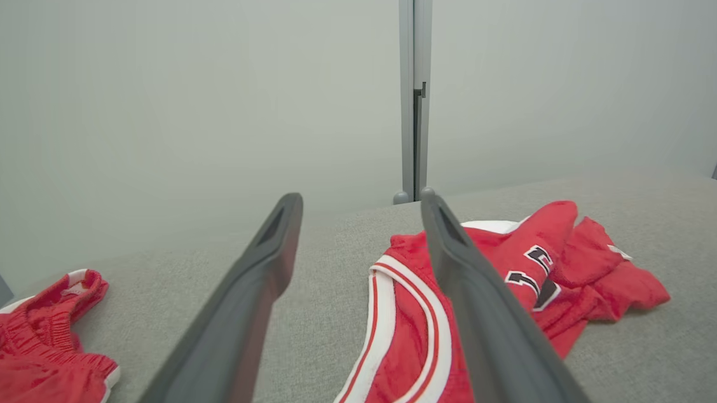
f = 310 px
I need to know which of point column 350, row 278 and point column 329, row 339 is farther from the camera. Point column 350, row 278 is further.
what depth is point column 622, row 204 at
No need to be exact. The camera is 41 centimeters from point column 622, row 204.
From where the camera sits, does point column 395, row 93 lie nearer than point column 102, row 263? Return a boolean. False
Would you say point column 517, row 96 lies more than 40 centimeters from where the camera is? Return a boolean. True
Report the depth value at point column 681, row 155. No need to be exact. Around 87 centimeters.
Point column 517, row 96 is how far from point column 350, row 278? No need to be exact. Just about 64 centimeters.
